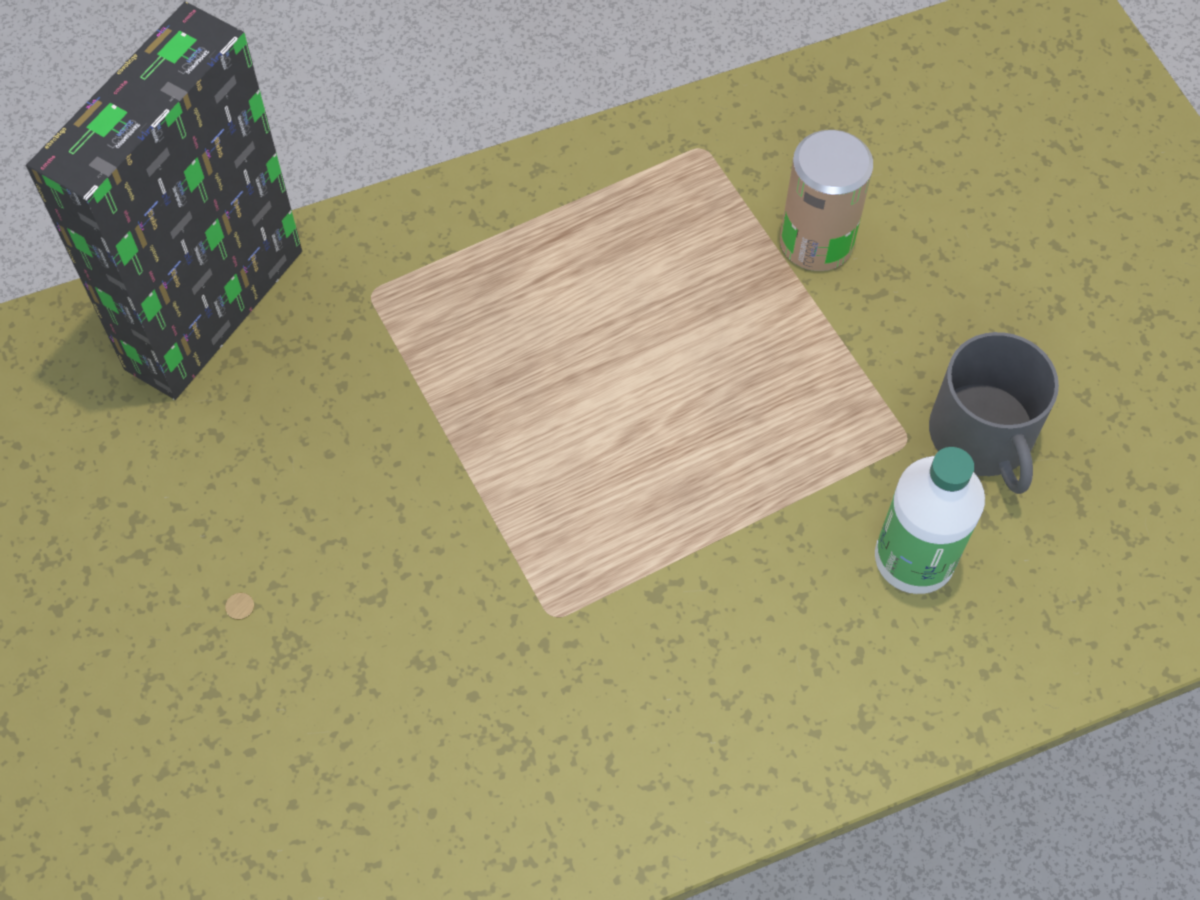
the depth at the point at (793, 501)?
1.40 metres
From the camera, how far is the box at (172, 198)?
1.28 metres
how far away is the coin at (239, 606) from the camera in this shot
1.35 metres
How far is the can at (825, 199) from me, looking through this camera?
1.41 metres
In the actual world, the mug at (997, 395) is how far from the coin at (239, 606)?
0.65 metres
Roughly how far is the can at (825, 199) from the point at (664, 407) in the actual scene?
0.22 metres
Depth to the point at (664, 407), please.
1.44 metres
